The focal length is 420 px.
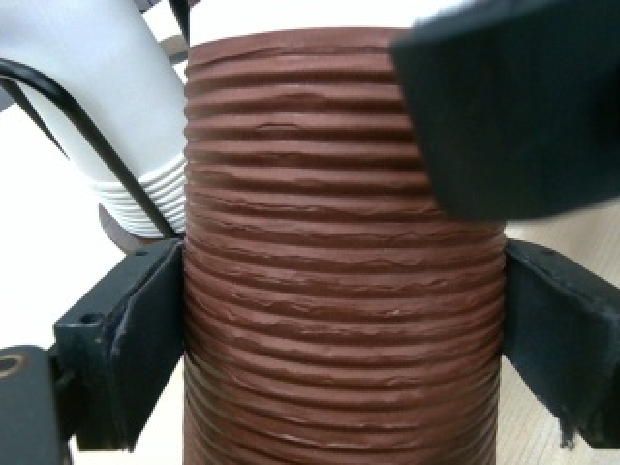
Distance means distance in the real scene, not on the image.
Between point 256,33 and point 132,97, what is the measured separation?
136 millimetres

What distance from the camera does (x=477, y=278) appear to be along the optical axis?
0.072 meters

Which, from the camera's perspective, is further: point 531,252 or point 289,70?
point 531,252

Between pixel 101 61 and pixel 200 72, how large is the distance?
0.384 ft

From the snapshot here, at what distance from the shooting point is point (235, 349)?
71mm

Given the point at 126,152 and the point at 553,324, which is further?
the point at 126,152

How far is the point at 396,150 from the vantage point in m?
0.061

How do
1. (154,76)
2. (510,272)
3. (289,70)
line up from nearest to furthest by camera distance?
1. (289,70)
2. (510,272)
3. (154,76)

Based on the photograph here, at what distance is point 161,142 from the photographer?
0.199 m

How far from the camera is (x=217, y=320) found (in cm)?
7.4

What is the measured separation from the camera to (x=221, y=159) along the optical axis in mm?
70

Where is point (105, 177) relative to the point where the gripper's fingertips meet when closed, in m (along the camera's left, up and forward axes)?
(0.107, 0.034, 0.087)

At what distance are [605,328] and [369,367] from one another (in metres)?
0.036

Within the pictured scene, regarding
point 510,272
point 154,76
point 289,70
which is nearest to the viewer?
point 289,70

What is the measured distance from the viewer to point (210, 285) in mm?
74

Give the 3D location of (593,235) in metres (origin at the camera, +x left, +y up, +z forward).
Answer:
(-0.145, -0.001, 0.215)

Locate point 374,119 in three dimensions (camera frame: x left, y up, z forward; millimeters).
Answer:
(-9, 16, 61)

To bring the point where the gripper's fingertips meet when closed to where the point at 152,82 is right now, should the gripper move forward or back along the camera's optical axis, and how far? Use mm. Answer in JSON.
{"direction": "forward", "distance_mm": 71}

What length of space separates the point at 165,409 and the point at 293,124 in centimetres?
18.4

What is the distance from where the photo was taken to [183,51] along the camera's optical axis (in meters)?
0.393

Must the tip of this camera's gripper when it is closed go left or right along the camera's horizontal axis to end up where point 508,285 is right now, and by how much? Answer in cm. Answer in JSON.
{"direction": "right", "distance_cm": 3.1}

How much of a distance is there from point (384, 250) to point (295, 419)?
3.1 centimetres

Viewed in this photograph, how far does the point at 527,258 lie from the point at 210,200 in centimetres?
6.1

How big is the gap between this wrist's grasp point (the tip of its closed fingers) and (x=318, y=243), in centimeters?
5.1

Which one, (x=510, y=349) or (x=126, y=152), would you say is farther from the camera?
(x=126, y=152)

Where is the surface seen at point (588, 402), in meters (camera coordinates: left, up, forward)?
(-0.044, -0.027, 0.067)

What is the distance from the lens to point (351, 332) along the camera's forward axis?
6.5 centimetres
